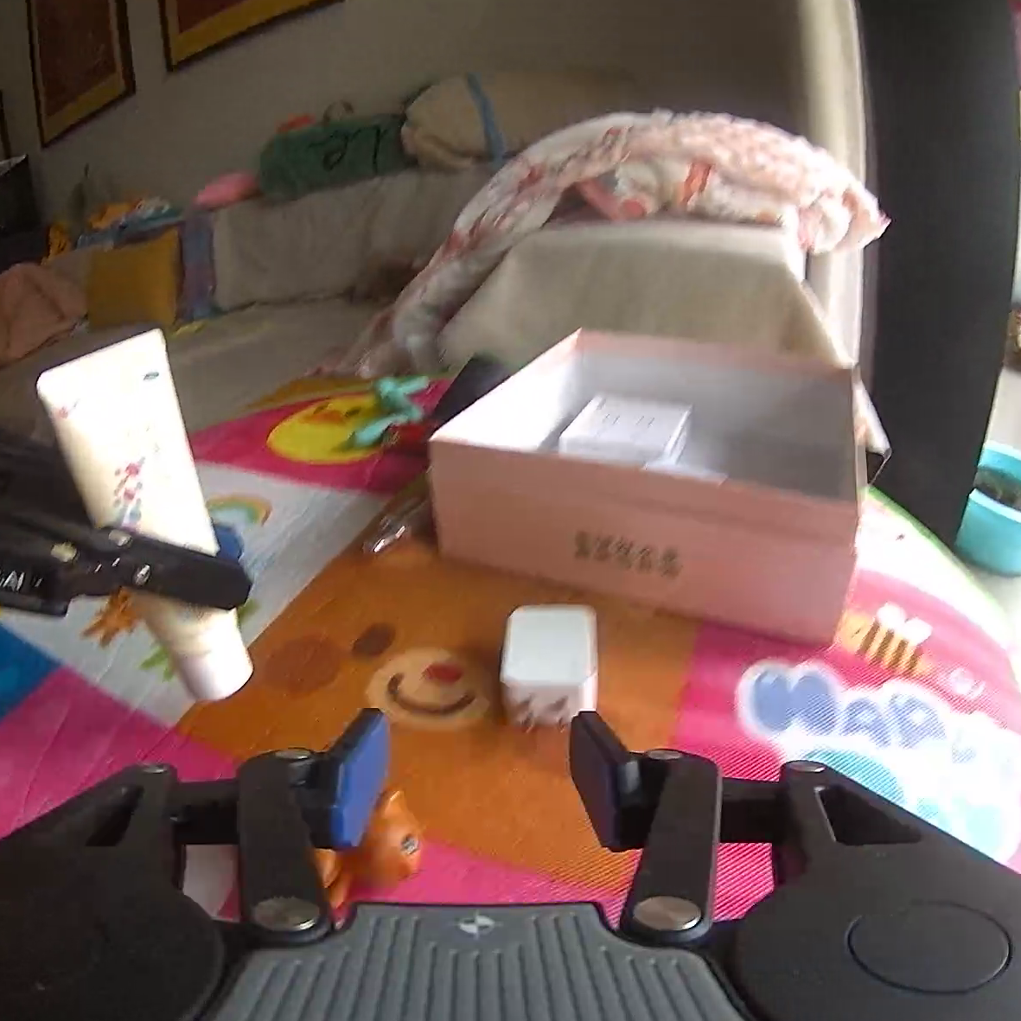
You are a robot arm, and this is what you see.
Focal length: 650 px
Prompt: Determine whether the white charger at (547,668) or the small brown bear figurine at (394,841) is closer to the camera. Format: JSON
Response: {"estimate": "small brown bear figurine"}

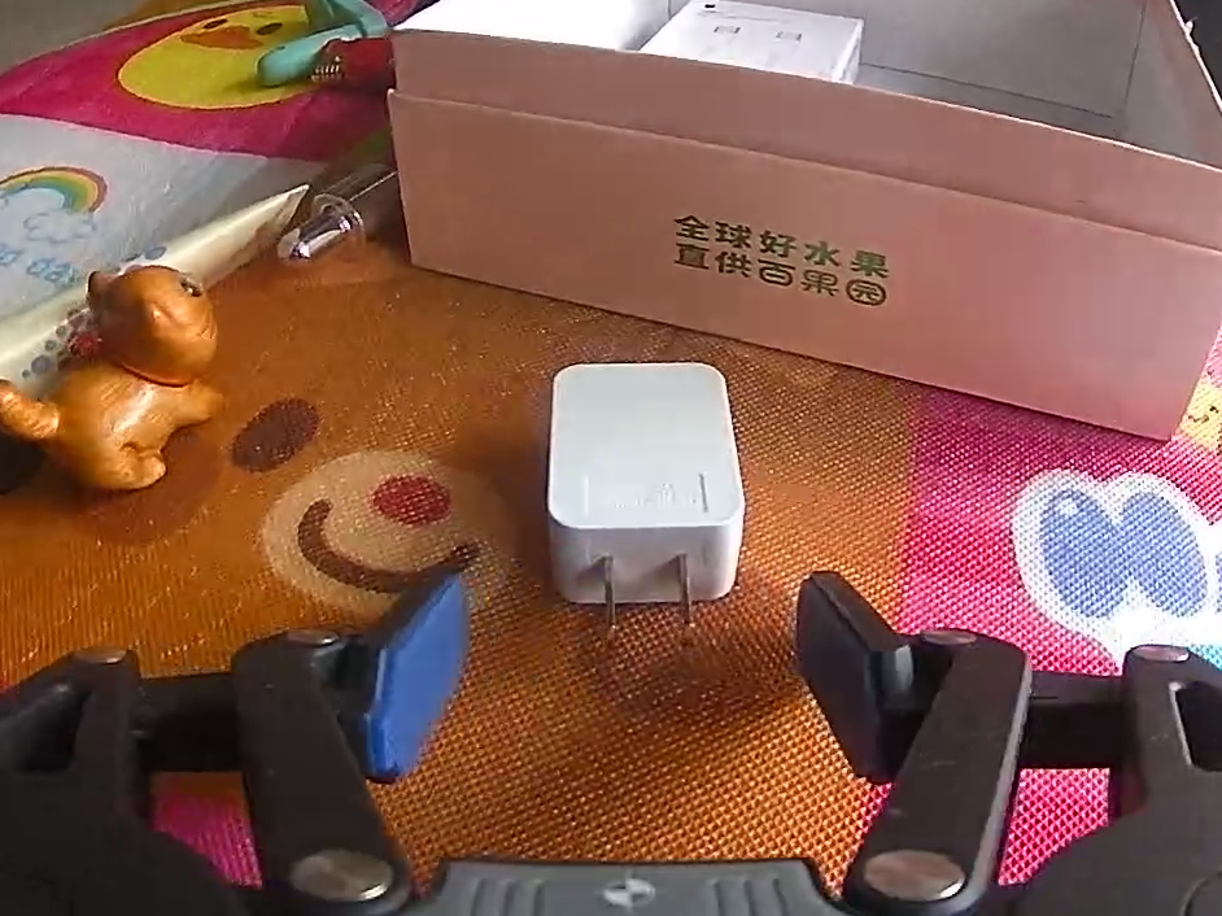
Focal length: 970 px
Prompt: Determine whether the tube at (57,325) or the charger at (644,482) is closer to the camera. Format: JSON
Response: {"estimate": "charger"}

